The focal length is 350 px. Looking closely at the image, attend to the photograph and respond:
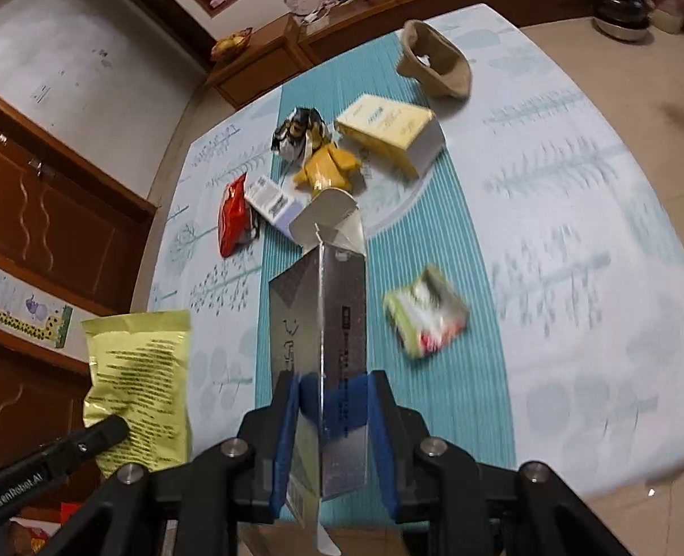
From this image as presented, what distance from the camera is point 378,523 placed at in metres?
0.215

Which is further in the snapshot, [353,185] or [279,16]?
[279,16]

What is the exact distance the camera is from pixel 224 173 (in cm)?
52.5

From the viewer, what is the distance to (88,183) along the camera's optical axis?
1787 millimetres

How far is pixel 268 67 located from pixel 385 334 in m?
1.607

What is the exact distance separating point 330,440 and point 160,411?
14.8cm

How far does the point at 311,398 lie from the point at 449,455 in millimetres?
56

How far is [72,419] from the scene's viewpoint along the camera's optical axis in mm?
1385

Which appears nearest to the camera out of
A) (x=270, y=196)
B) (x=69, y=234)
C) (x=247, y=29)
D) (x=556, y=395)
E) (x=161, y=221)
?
(x=556, y=395)

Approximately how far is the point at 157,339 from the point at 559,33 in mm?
1982

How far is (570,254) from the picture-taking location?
23.0cm

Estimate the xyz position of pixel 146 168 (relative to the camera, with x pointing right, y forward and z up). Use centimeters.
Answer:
(-147.8, 224.8, 84.7)

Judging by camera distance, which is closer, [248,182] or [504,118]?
[504,118]

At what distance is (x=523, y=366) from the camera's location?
218 millimetres

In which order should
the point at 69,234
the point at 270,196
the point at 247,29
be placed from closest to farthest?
the point at 270,196 < the point at 247,29 < the point at 69,234

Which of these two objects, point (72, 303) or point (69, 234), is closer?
point (72, 303)

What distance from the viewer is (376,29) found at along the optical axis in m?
1.355

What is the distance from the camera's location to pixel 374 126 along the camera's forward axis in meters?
0.333

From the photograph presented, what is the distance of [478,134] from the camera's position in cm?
31.8

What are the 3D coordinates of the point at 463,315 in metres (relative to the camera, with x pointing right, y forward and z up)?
(0.088, 0.239, -0.026)

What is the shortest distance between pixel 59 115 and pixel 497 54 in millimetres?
2502

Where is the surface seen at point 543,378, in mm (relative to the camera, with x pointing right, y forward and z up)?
(142, 207, -69)

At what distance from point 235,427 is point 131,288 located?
6.700ft
